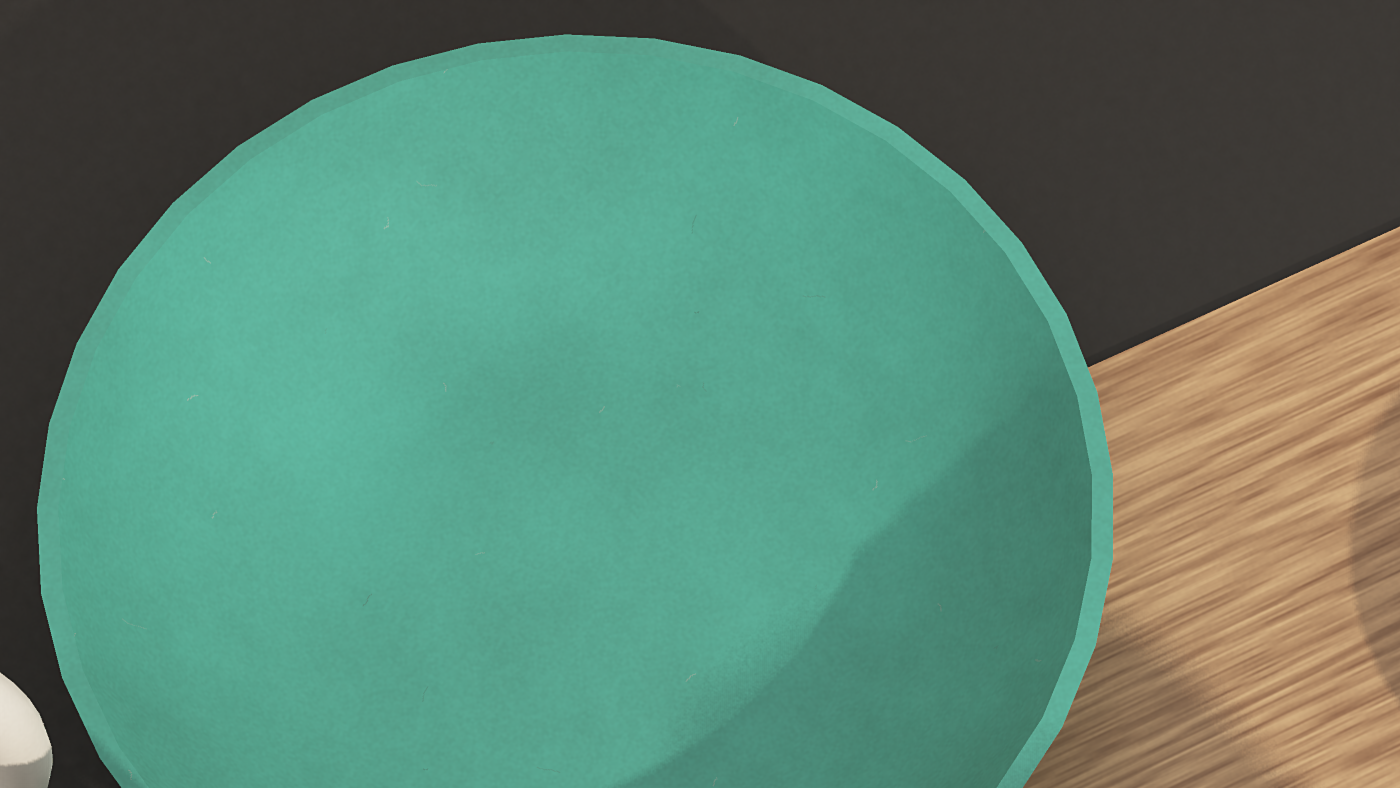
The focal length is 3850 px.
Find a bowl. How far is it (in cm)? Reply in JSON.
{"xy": [576, 448], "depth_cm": 57.9}
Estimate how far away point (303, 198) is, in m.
0.576
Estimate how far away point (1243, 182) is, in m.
0.606
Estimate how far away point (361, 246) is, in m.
0.582
